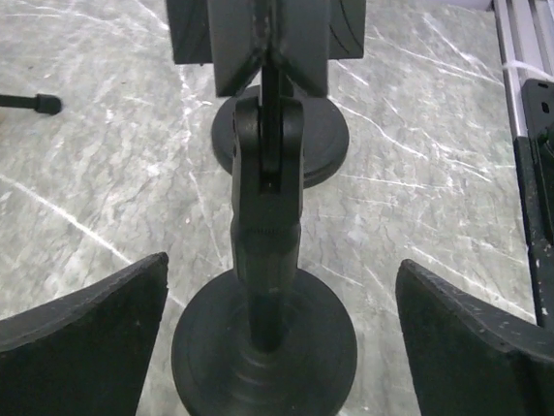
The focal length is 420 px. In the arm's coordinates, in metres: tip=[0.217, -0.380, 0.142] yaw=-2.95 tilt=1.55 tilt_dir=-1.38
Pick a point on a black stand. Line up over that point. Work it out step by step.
Black stand: pixel (263, 350)
Where the gripper would land: (281, 266)
Offset right in the picture: about -0.009 m
Offset up in the picture: about 0.008 m (as if seen from straight overhead; perspective puts the point's pixel below the landing spot)
Picture right, in the arm's axes = (cos(yaw), sin(yaw)) = (cos(-2.95), sin(-2.95)) = (-0.982, -0.190)
Picture up, in the arm's axes = (-sin(yaw), cos(yaw)) = (0.190, -0.982)
Move = offset right * picture right + offset up * picture up = -0.009 * (-0.982, -0.190) + 0.008 * (0.190, -0.982) = (0.010, -0.006) m
Target = tip + move = (0.217, -0.380) + (0.010, -0.006) = (0.227, -0.386) m
Distance to move = sqrt(0.010^2 + (-0.006)^2) = 0.012 m
Lined up before moving (within 0.02 m)? 0.012 < 0.02, so yes
